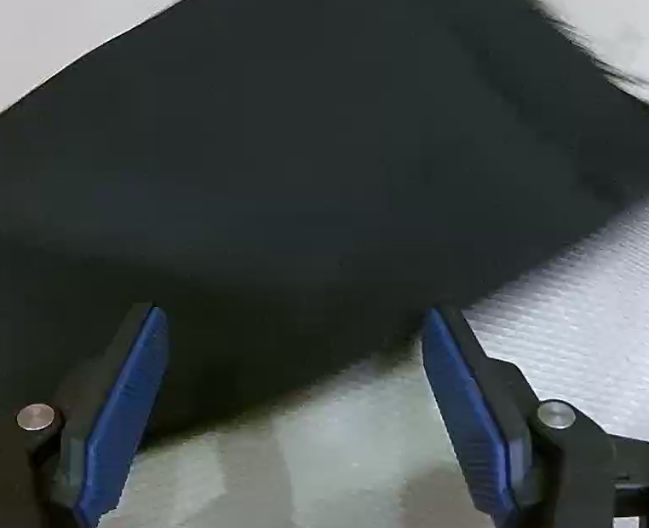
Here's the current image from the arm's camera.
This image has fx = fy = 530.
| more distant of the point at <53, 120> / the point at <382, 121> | the point at <53, 120> |
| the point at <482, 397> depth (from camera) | 8.5 centimetres |
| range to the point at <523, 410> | 8.3 centimetres |
